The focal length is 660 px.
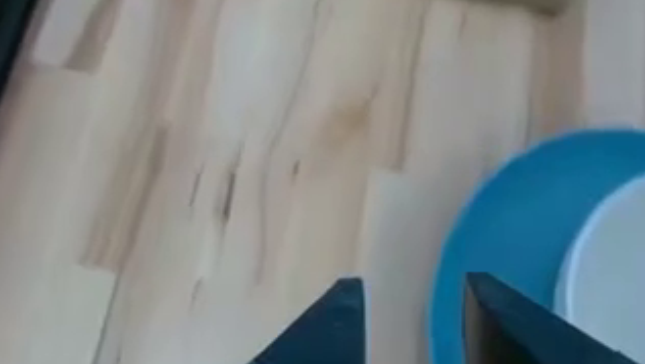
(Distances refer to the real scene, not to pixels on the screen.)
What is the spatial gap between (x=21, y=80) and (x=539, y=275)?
33.4cm

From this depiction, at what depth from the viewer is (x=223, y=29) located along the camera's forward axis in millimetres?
432

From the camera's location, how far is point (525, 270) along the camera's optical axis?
384 millimetres

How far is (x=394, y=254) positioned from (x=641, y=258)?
0.451ft

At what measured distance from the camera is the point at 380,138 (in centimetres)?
41.5

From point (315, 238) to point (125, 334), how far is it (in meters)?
0.119

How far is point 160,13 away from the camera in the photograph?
1.418ft

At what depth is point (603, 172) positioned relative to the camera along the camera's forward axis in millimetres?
398

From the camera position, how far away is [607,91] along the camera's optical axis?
0.437m

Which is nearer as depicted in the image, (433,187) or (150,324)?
(150,324)

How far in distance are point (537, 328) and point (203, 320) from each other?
1.023 ft

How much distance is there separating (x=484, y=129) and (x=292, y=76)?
12.8 centimetres

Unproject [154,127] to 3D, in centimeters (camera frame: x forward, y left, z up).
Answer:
(40.8, 10.2, 3.3)

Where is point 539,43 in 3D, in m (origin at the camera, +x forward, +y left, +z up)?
(0.445, -0.148, 0.094)

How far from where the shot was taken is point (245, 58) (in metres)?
0.426

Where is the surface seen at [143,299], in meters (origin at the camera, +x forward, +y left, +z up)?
(0.375, 0.100, -0.066)

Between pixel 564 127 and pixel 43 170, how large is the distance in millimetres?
324

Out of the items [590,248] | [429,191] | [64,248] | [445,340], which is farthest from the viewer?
[429,191]

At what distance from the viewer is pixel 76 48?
16.56 inches

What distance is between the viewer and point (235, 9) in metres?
0.437

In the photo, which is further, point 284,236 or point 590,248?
point 284,236

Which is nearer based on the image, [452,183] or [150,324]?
[150,324]

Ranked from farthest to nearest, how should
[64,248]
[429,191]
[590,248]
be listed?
[429,191]
[64,248]
[590,248]
